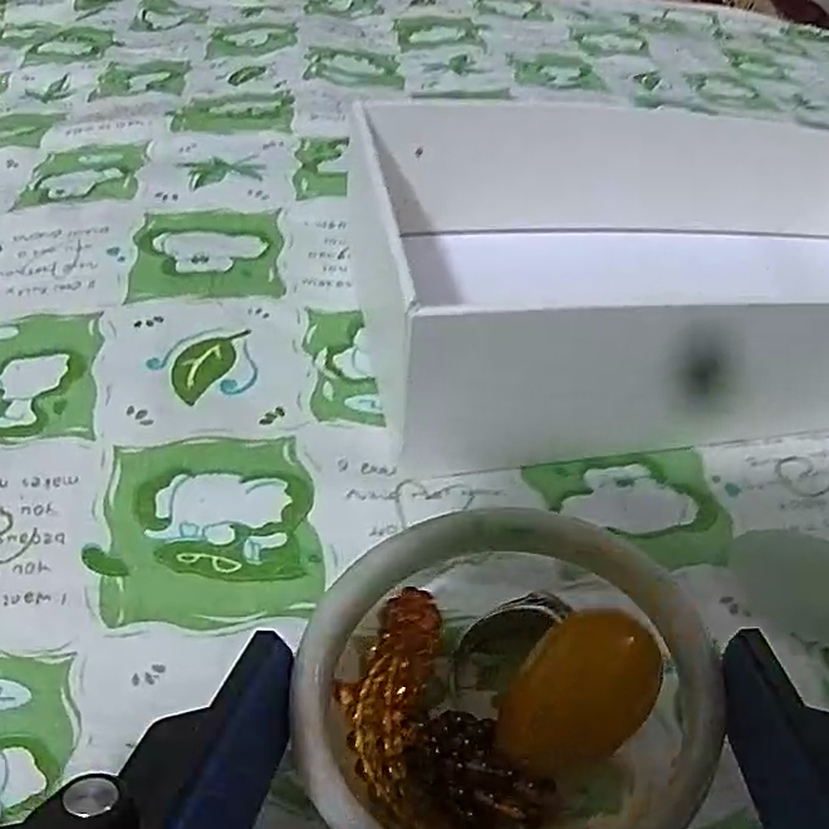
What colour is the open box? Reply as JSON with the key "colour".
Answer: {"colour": "white"}
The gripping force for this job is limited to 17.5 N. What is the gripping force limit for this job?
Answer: The gripping force limit is 17.5 N.
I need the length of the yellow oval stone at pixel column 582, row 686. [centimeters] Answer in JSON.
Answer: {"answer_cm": 3.0}
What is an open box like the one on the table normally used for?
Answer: It is normally used for holding or storing things.
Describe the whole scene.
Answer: A gripper's two jaws are on either side of a round, pale-rimmed object, inside which a smooth oval piece, a beaded item and a ring-like band can be seen. Beyond it, an open box with nothing in it sits on a cloth printed with leaves, writing and patterned squares.
